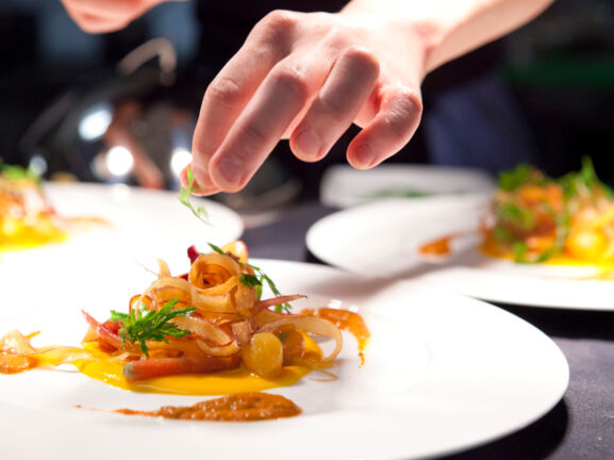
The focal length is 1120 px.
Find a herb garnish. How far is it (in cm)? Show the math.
Location: (150, 324)
Edges: (119, 329), (195, 309)
Size in pixels = √((195 − 119)² + (329 − 309)²) = 79 px
True size ≈ 3.3 cm
Depth = focal length × true size / size in pixels = 1120 × 3.3 / 79 = 46.8 cm
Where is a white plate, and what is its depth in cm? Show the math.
Location: (399, 183)
Edges: (320, 187), (491, 177)
Size in pixels = √((491 − 320)² + (187 − 177)²) = 171 px
True size ≈ 16.5 cm
Depth = focal length × true size / size in pixels = 1120 × 16.5 / 171 = 108.1 cm
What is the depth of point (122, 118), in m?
0.886
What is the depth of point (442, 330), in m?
0.503
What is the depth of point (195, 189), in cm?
50.8
